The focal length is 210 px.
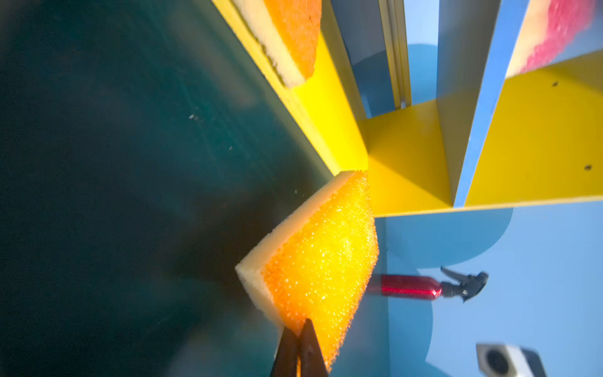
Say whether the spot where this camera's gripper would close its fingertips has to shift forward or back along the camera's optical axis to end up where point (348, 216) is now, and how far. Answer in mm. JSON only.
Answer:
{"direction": "forward", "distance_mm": 38}

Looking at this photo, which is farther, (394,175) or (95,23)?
(394,175)

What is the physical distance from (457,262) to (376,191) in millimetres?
381

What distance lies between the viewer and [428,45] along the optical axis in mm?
354

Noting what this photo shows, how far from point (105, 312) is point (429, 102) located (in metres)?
0.46

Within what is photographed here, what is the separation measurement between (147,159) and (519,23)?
185 mm

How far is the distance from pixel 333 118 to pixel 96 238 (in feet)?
0.70

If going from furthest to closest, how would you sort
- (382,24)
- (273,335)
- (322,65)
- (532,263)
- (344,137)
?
(532,263) > (382,24) > (344,137) > (322,65) > (273,335)

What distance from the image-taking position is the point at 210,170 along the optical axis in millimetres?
103

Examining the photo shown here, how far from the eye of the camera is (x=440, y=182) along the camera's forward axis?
0.32m

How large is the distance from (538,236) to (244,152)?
72.2 cm

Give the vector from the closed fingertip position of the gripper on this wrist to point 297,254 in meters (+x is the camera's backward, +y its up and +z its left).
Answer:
(0.000, 0.031, -0.001)

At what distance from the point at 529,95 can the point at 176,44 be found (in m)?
0.44

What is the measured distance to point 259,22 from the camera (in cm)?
10.5

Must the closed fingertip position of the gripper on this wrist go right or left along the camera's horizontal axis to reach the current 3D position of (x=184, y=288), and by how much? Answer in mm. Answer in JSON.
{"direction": "left", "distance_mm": 46}

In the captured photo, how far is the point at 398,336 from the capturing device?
525 millimetres

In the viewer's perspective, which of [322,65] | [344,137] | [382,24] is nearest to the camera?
[322,65]

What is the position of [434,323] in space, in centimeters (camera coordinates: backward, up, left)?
(-52.6, -27.2, -34.5)

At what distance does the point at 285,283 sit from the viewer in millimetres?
86

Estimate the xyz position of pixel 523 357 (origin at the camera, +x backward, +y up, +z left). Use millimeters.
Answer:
(-198, -133, -215)

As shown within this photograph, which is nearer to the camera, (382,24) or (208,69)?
(208,69)

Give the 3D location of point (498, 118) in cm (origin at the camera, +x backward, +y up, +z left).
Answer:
(-30.3, 11.8, -29.0)

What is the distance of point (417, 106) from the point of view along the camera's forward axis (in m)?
0.37

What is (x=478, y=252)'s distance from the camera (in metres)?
0.54

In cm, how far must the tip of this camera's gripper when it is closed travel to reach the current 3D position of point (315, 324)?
1.0

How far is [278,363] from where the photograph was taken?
0.227 feet

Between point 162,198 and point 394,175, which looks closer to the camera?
point 162,198
